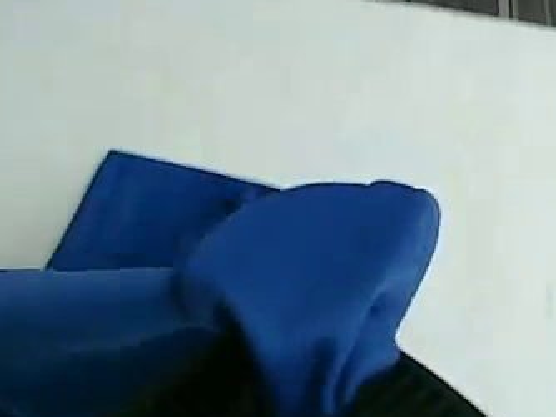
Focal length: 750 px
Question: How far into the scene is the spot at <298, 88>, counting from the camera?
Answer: Around 16.4 inches

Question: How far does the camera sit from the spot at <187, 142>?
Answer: Around 15.6 inches

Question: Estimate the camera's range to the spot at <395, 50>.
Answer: Around 17.1 inches

